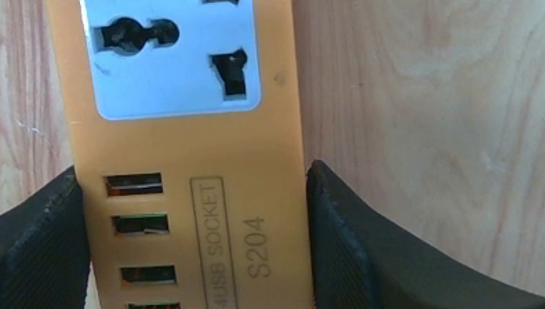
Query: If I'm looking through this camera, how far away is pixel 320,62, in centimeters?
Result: 15.1 centimeters
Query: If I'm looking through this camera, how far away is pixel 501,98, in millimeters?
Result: 149 millimeters
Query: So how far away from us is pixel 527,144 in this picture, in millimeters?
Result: 151 millimeters
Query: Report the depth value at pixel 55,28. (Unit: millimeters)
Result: 114 millimeters
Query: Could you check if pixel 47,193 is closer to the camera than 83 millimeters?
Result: no
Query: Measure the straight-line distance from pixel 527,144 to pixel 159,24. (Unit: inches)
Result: 3.7 inches
